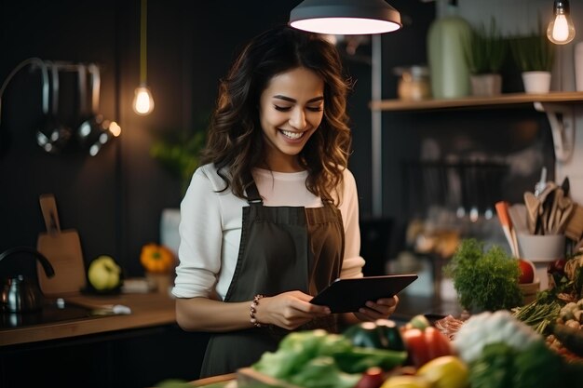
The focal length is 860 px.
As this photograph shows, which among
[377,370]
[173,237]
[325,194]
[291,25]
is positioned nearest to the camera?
[377,370]

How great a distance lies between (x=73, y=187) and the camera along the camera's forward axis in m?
4.48

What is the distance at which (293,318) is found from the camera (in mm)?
2426

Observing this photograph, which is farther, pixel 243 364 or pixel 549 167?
pixel 549 167

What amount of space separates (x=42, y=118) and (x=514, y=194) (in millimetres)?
2342

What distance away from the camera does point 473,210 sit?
426 centimetres

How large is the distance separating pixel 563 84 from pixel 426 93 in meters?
0.65

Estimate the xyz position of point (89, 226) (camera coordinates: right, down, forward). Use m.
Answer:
(-1.07, 0.17, 4.55)

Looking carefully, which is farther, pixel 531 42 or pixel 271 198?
pixel 531 42

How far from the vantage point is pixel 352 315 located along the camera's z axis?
2797mm

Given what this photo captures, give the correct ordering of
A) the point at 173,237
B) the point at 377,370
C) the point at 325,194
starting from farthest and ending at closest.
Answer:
the point at 173,237 → the point at 325,194 → the point at 377,370

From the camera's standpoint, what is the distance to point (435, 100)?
13.2ft

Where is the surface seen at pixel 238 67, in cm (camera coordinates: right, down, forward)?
(-17, -40, 272)

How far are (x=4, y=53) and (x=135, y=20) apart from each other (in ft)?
2.73

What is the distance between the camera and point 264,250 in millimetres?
2668

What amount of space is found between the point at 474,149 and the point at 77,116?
202cm

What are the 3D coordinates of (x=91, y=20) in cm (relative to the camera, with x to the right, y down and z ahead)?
(-105, -92, 454)

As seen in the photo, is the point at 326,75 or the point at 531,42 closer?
the point at 326,75

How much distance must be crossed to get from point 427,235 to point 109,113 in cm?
181

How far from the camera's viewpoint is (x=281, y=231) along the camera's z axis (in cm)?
272

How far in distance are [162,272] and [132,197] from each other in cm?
47

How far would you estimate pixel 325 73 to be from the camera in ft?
8.89

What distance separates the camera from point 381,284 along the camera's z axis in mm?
2414
